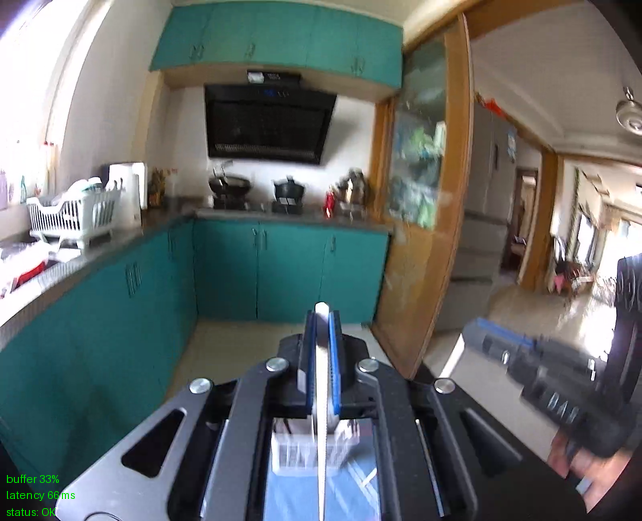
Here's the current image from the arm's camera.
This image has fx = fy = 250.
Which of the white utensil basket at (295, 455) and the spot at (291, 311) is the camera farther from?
The spot at (291, 311)
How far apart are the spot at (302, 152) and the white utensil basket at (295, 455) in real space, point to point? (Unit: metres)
Approx. 1.82 m
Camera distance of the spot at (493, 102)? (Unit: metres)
Approx. 1.34 m
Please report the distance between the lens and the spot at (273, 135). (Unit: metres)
Approx. 1.61 m
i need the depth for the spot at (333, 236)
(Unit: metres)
Approx. 1.53 m
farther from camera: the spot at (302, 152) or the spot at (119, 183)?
The spot at (302, 152)
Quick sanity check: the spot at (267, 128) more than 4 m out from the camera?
No
